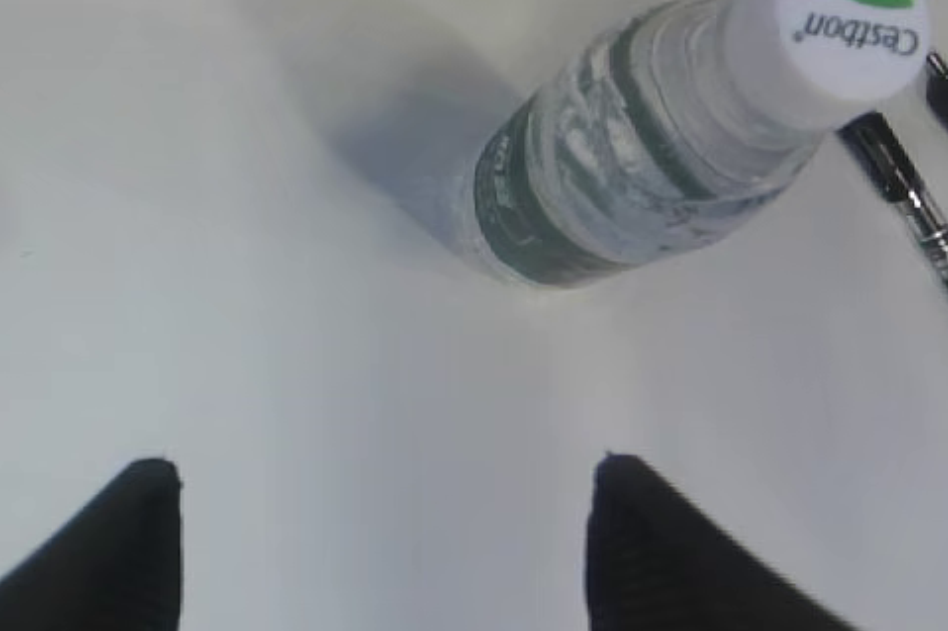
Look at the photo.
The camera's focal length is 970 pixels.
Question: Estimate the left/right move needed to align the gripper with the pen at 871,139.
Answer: right 18 cm

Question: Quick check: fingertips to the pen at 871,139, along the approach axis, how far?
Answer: 25 cm

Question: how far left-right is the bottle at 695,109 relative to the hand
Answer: right 6 cm

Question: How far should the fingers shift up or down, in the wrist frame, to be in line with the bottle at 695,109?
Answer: up 3 cm

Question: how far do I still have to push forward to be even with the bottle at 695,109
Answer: 9 cm

